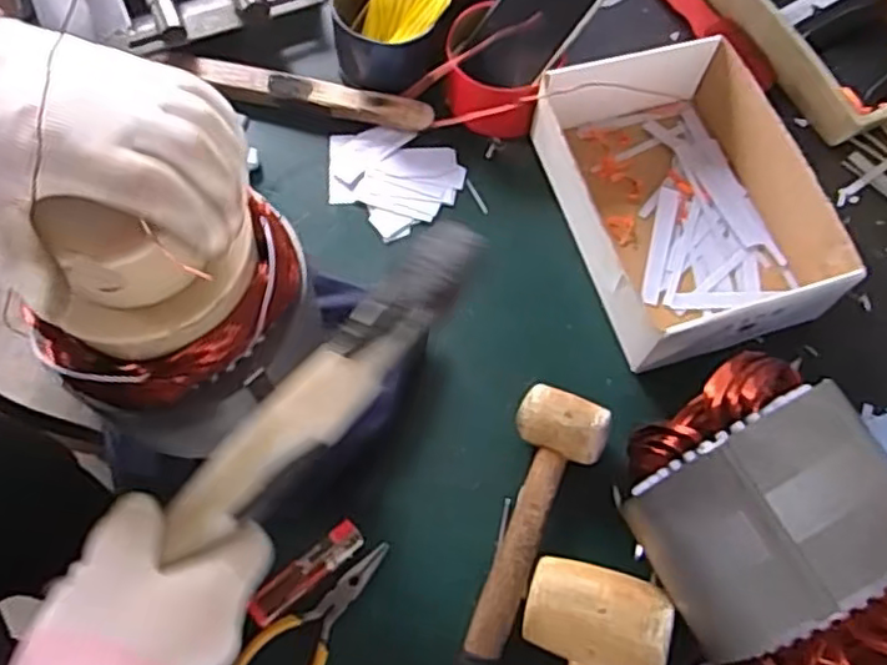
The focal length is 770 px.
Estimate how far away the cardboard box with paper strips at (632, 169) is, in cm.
63.2
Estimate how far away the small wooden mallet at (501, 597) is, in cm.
52.8
